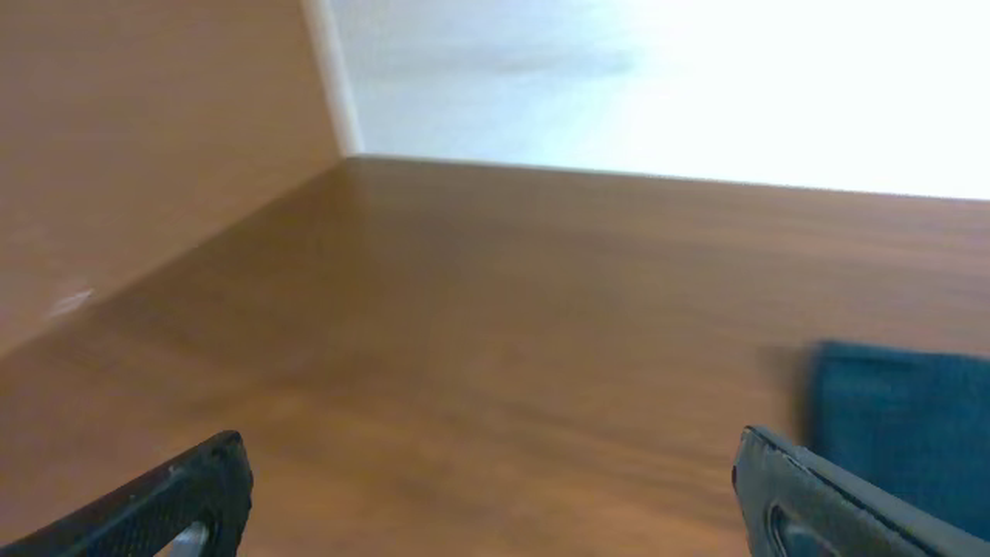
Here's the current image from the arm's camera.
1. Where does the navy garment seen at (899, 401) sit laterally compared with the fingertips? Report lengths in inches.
right: 9.2
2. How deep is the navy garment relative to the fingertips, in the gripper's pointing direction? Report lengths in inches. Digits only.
6.2
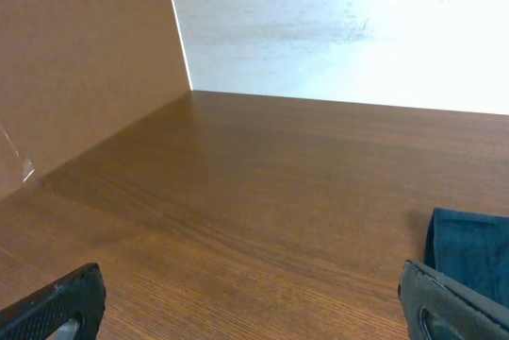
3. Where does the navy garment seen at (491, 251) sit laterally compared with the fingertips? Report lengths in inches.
right: 8.4
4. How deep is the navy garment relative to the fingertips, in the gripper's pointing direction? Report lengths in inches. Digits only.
5.7
